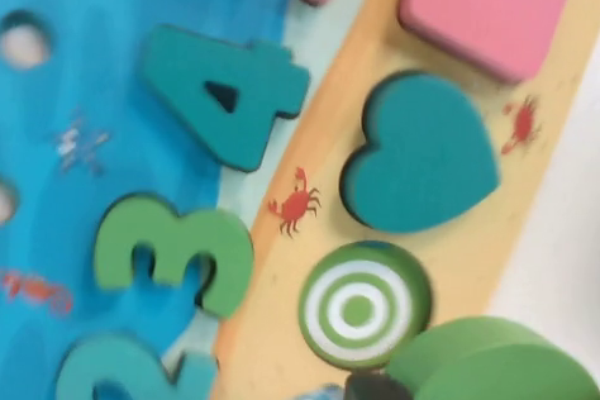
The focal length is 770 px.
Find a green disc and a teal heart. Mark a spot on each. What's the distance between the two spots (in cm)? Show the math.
Green disc: pixel (365, 301), depth ~ 19.2 cm
Teal heart: pixel (427, 167), depth ~ 17.5 cm
Offset across the image ~ 3.3 cm
Depth offset = 19.2 - 17.5 = 1.7 cm
Straight-line distance = sqrt(offset across the image**2 + depth offset**2) = sqrt(3.3**2 + 1.7**2) = 3.7 cm
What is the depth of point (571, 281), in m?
0.195
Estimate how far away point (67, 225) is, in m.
0.183
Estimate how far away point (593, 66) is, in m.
0.179
